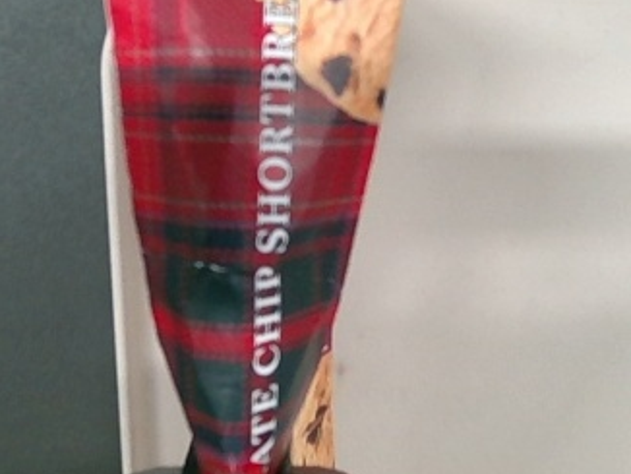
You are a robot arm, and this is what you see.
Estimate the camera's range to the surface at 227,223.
about 0.095 m
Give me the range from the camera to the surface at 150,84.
about 0.091 m
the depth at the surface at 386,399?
about 0.250 m
